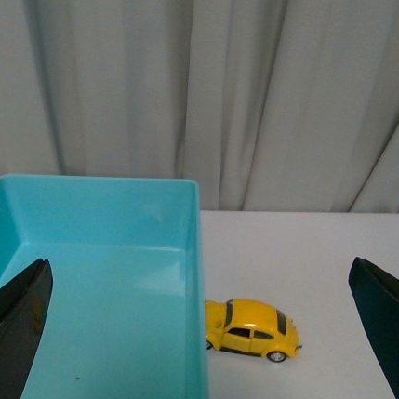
[request] If you want to line up with the yellow beetle toy at (250,328), is it a left or a right move?
[reply] Right
[request] Quick check: fingertips to the yellow beetle toy at (250,328), along the approach axis, how far? Measure in mm.
[reply] ~149 mm
